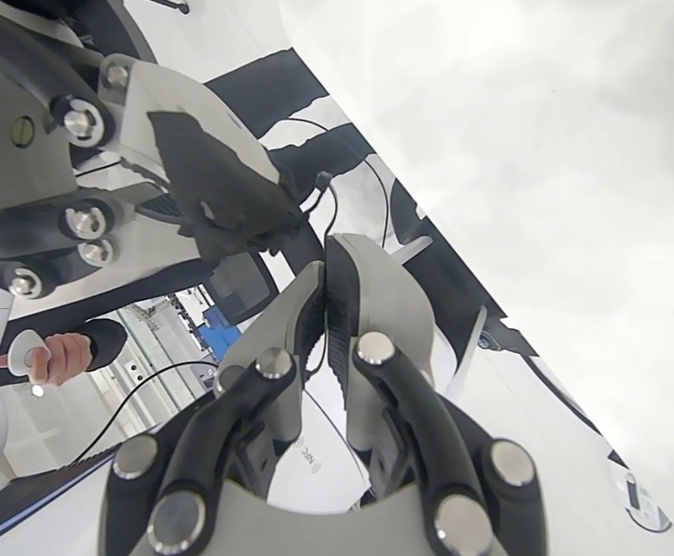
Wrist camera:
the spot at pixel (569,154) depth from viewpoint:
27 cm
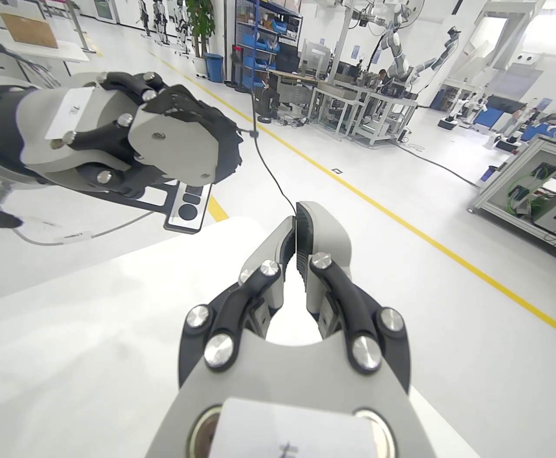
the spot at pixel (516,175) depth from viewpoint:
209 cm
